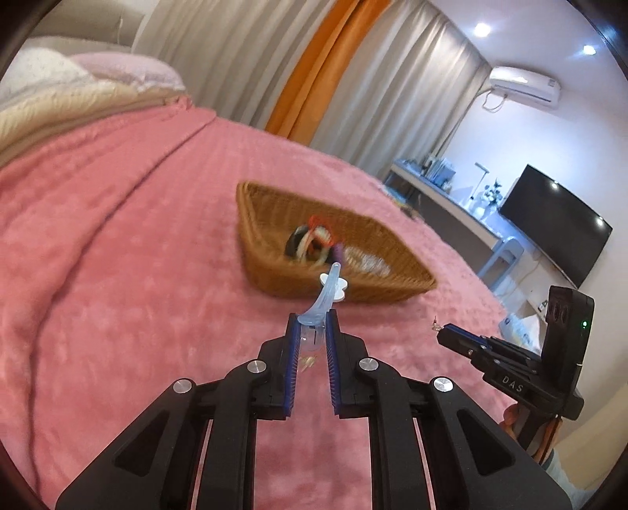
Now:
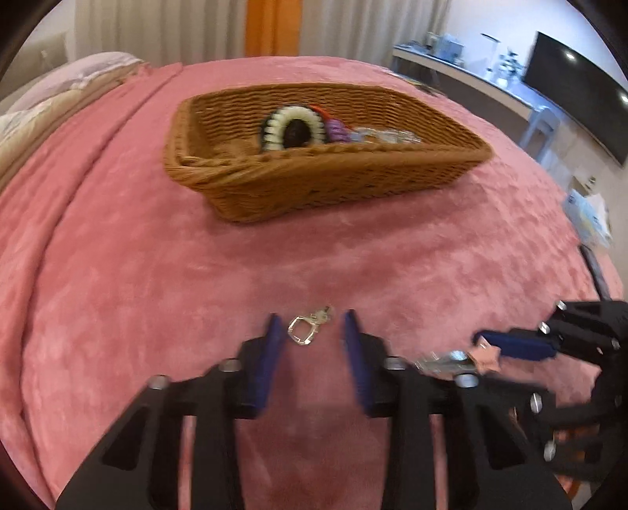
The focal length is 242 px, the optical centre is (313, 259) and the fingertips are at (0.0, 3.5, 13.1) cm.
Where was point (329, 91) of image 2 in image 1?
[335, 213]
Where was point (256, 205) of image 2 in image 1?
[281, 287]
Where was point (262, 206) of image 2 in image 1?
[284, 289]
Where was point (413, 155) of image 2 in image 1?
[379, 281]
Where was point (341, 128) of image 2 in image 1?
[340, 251]
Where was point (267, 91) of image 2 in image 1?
[295, 200]
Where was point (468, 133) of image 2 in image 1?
[423, 268]
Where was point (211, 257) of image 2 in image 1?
[247, 308]
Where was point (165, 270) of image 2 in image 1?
[213, 307]
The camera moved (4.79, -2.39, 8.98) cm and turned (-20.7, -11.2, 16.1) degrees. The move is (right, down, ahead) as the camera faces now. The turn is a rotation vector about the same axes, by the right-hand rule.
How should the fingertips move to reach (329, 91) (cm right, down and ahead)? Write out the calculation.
Same point in image 1: (335, 213)
Lens distortion: too large to triangulate
Estimated depth ≈ 24.2 cm
Right of the camera ≈ 1.9 cm
Down from the camera ≈ -20.5 cm
From the fingertips = (right, down, depth) - fingertips = (1.9, -20.5, 24.2) - (0.0, 3.5, 13.1) = (1.9, -24.0, 11.1) cm
Between the fingers? no
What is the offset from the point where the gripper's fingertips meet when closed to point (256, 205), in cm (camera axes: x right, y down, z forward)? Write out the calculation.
Same point in image 1: (281, 287)
Lens distortion: small
With the camera's turn undone = (281, 287) rotated by (20.7, 11.2, -16.1) degrees = (325, 200)
Disparity in x = 325 - 256 = 69 px
Pixels from centre = 325 - 313 = 12 px
Depth = (focal length × move right - pixels from centre × move ahead) / disparity = (242 × 4.79 - 12 × 8.98) / 69 = (1159.18 - 107.76) / 69 = 1051.42 / 69 = 15.2 cm
Right of the camera ≈ -3.7 cm
Down from the camera ≈ -3.5 cm
From the fingertips = (right, down, depth) - fingertips = (-3.7, -3.5, 15.2) - (0.0, 3.5, 13.1) = (-3.7, -7.0, 2.1) cm
Between the fingers? no
